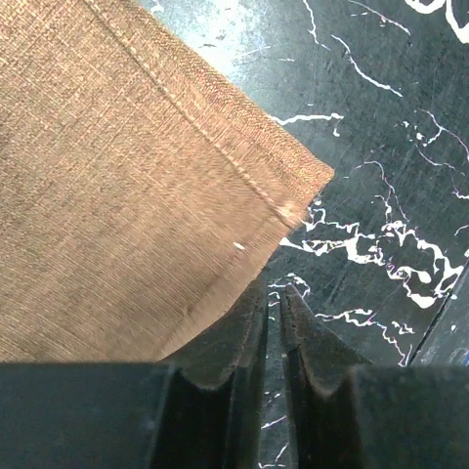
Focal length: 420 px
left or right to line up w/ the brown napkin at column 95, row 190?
left
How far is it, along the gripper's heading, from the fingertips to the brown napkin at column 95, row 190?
0.031 m
